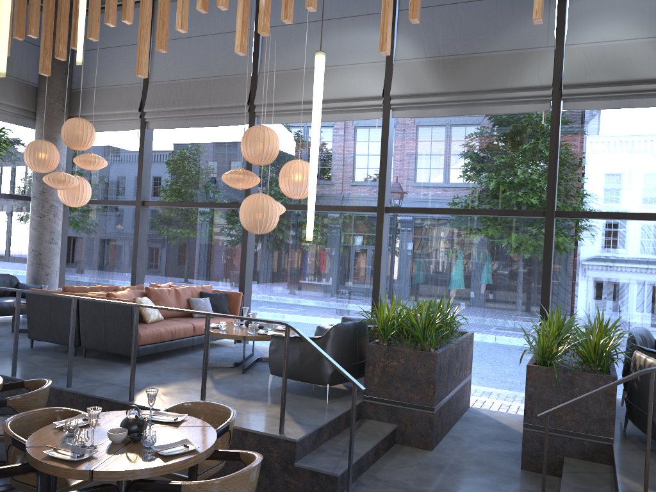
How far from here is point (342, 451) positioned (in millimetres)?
4545

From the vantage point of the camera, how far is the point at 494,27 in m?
6.90

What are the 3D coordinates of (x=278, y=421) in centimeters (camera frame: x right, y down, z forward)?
(-40, 144, 466)

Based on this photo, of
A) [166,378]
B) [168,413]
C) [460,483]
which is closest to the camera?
[168,413]

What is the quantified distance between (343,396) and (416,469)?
1.10 meters

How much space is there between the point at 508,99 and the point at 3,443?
21.2 ft

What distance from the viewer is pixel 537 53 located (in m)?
6.67

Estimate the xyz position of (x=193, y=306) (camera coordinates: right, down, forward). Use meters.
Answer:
(-1.83, 0.82, 7.69)

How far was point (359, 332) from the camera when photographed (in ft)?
18.5

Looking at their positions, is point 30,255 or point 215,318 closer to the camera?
point 215,318

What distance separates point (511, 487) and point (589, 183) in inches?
789

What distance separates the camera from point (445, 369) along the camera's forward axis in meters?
5.55

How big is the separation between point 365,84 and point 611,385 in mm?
5224

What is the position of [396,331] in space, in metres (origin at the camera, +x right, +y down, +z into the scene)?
(0.67, 0.84, 5.60)

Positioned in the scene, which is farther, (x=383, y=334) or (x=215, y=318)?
(x=215, y=318)

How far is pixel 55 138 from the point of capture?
9471mm

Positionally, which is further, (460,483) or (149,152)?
(149,152)

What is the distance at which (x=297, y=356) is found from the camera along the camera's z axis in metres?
5.41

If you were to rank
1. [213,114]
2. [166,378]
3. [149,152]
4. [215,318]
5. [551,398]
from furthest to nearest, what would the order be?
[149,152] → [213,114] → [215,318] → [166,378] → [551,398]

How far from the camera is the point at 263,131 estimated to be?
666 cm

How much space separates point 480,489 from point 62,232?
8.33m

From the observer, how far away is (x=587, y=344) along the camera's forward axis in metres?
4.87

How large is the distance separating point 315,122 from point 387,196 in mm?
4524
